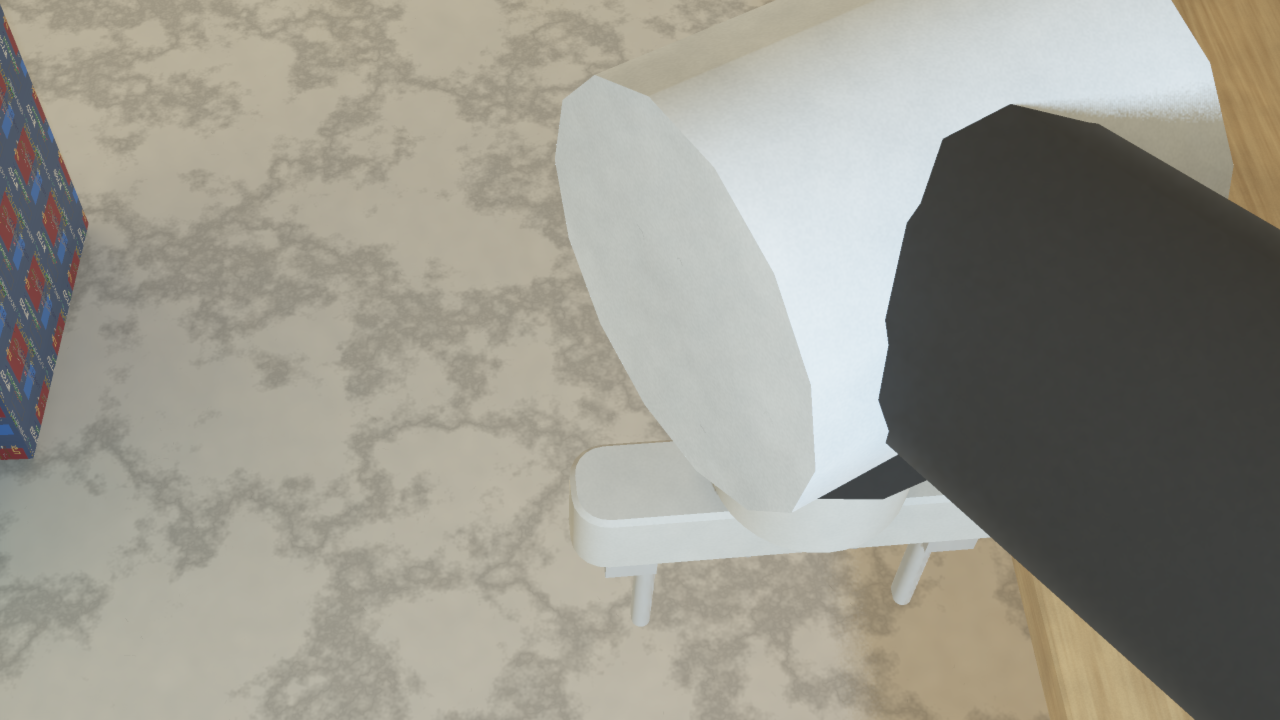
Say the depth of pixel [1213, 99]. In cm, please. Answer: Roughly 33.4 centimeters
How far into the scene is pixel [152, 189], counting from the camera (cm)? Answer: Roughly 180.9 centimeters
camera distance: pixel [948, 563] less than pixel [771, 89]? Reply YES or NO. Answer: NO
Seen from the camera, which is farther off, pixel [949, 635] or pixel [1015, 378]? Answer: Pixel [949, 635]
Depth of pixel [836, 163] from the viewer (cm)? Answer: Roughly 30.4 centimeters
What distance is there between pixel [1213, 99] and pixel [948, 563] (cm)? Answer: Roughly 119.7 centimeters
